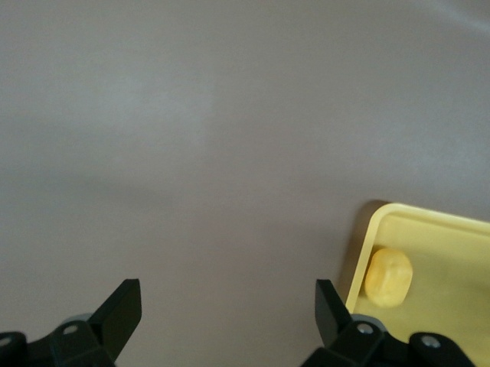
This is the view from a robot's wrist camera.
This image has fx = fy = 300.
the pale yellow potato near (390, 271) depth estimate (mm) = 439
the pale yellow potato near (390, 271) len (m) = 0.093
